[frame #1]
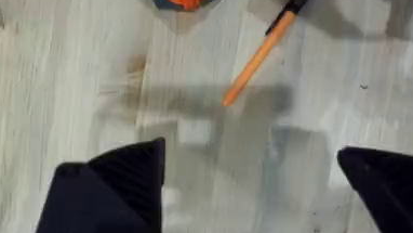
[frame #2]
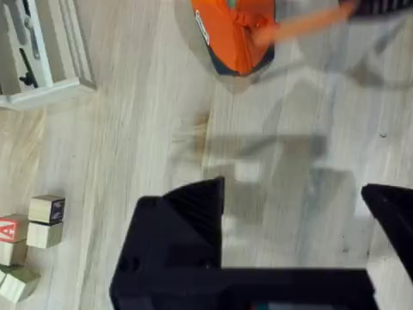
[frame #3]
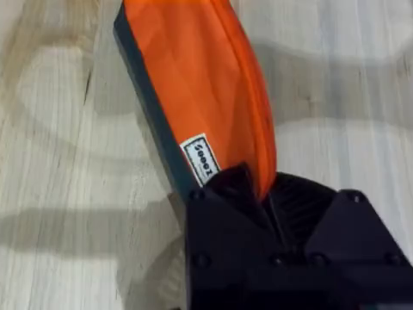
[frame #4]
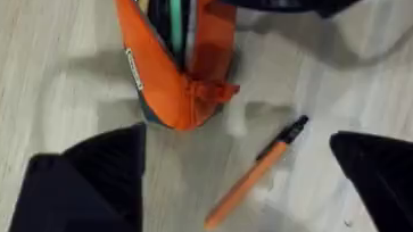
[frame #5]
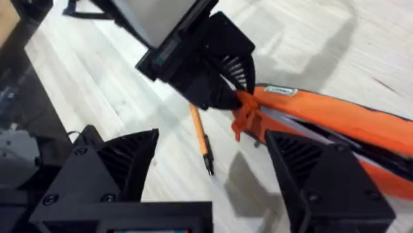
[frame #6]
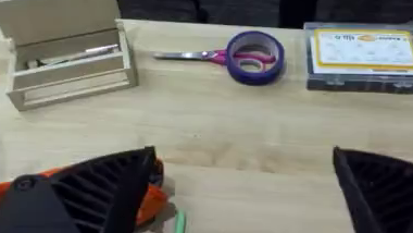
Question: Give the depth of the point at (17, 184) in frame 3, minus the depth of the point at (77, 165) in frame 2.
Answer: -8.9 inches

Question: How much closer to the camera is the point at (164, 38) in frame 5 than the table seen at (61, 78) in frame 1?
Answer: 8.4 inches

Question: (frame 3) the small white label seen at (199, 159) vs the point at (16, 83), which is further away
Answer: the point at (16, 83)

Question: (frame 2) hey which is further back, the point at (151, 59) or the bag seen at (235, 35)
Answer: the point at (151, 59)

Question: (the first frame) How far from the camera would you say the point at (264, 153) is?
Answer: 16.4 inches

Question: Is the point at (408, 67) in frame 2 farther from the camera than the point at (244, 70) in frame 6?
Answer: no

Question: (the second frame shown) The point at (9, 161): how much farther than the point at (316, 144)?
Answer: 2.7 inches

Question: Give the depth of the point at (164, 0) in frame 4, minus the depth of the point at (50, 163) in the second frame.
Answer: -3.0 inches

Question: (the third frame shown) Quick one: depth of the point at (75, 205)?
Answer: 9.1 inches

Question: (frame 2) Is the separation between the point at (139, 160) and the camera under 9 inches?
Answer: no

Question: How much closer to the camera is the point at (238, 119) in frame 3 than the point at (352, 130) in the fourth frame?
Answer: 9.4 inches

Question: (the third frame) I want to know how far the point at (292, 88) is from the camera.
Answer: 12.7 inches

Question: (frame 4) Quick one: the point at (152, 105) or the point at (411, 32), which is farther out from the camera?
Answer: the point at (411, 32)

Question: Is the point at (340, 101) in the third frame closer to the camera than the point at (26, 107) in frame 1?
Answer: yes

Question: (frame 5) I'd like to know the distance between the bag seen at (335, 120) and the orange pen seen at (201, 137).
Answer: 8.2 inches

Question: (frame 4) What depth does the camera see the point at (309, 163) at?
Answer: 16.9 inches

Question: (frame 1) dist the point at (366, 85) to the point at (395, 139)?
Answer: 2.4 inches

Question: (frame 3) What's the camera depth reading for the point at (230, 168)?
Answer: 7.2 inches

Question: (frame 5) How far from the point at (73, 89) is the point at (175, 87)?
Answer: 18.0 inches

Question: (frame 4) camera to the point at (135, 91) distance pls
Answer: 16.1 inches

